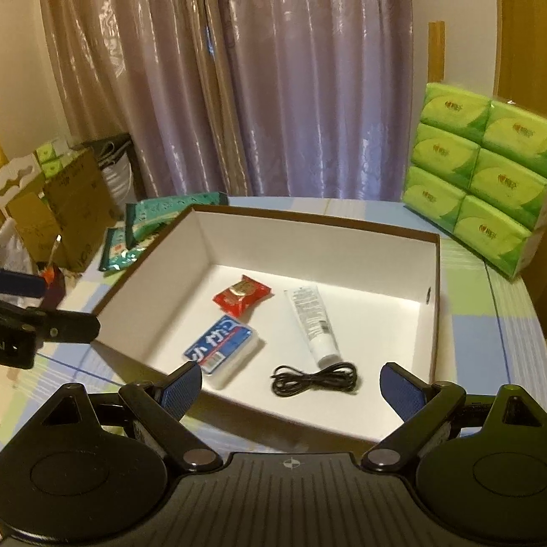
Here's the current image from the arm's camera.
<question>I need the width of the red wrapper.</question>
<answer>~37 mm</answer>
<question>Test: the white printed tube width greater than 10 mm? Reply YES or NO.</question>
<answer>YES</answer>
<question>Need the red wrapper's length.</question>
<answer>~62 mm</answer>
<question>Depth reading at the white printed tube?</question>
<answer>~405 mm</answer>
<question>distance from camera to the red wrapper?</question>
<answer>~415 mm</answer>
